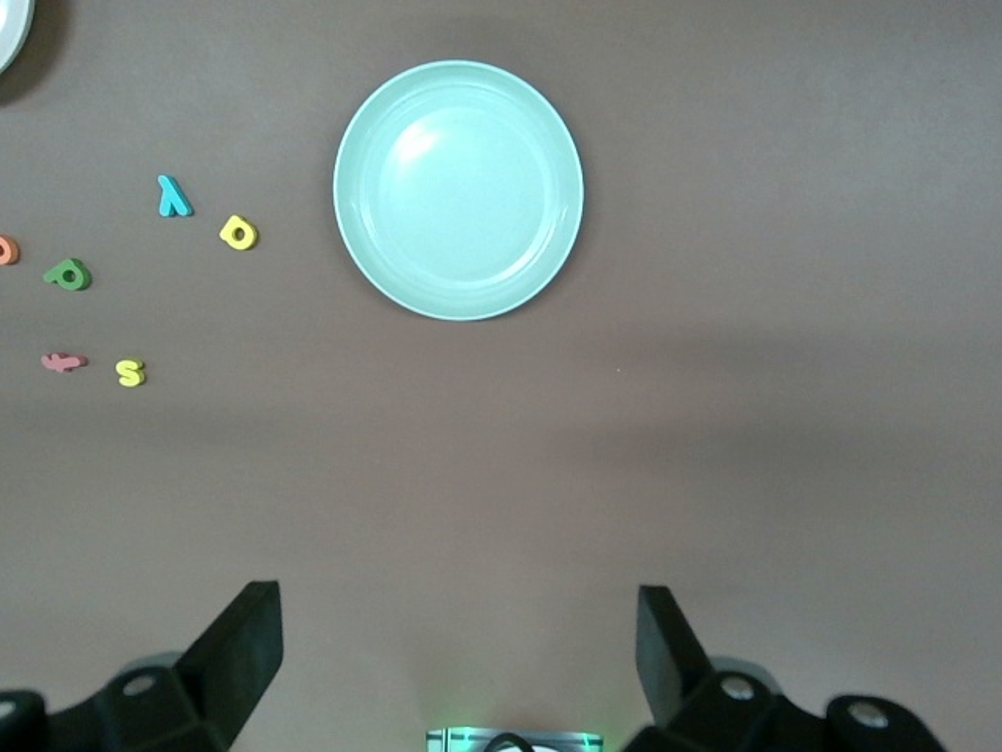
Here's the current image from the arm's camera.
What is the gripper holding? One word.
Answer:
Nothing
Tell me the width of the mint-green plate near x=459, y=191 in the real world.
Answer:
Around 20.0 cm, I'd say.
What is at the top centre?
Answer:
It is a round, pale green plate.
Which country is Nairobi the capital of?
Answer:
Nairobi is the capital of Kenya.
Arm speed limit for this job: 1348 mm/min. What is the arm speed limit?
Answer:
The arm speed limit is 1348 mm/min.
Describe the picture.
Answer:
A robot gripper's two black fingers are open over a grey-brown surface with a pale green plate, several small colourful letter-shaped pieces and part of another pale object at the top left corner.
